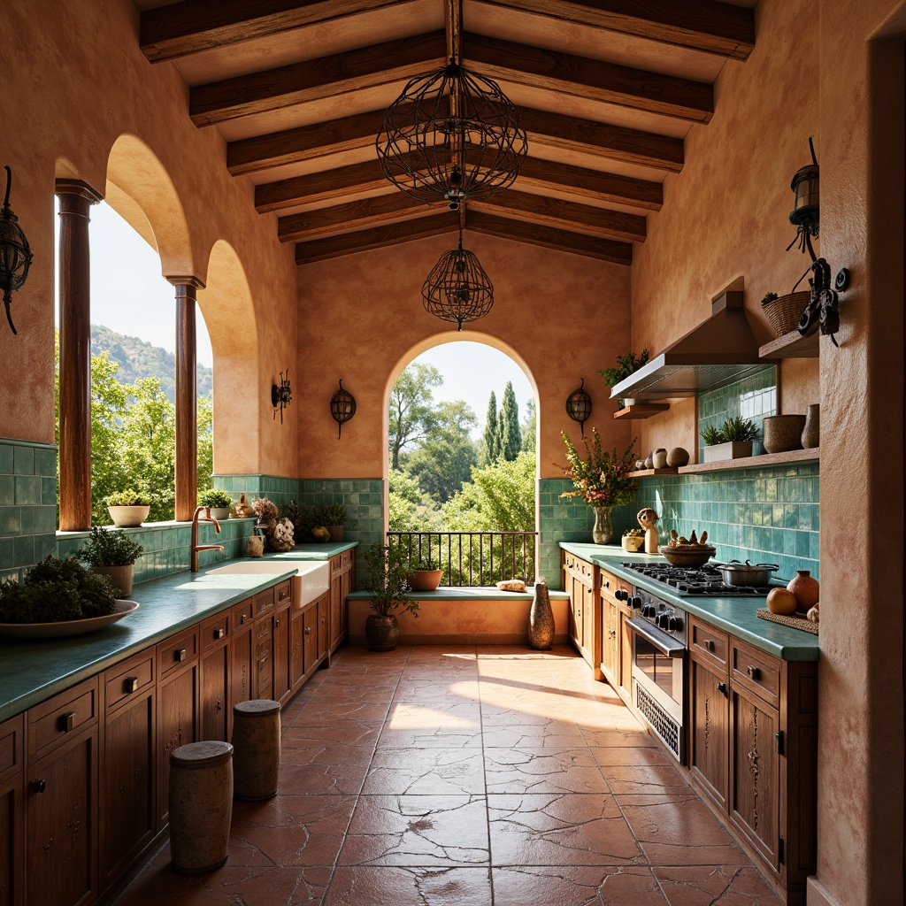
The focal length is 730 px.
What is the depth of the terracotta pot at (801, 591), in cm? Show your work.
Endpoints: (803, 569), (803, 613)
Physical size ≈ 17.4 cm
Apparent size = 613 − 569 = 44 px
Depth = focal length × physical size / apparent size = 730 × 17.4 / 44 = 288.7 cm
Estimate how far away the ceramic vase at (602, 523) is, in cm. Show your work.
Endpoints: (602, 506), (602, 544)
Physical size ≈ 35.9 cm
Apparent size = 544 − 506 = 38 px
Depth = focal length × physical size / apparent size = 730 × 35.9 / 38 = 689.7 cm
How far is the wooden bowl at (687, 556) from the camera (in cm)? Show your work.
Endpoints: (660, 552), (716, 550)
Physical size ≈ 34.9 cm
Apparent size = √((716 − 660)² + (552 − 550)²) = 56 px
Depth = focal length × physical size / apparent size = 730 × 34.9 / 56 = 454.9 cm
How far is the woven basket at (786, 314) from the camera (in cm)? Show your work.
Endpoints: (764, 316), (810, 296)
Physical size ≈ 21.8 cm
Apparent size = √((810 − 764)² + (316 − 296)²) = 50 px
Depth = focal length × physical size / apparent size = 730 × 21.8 / 50 = 318.3 cm
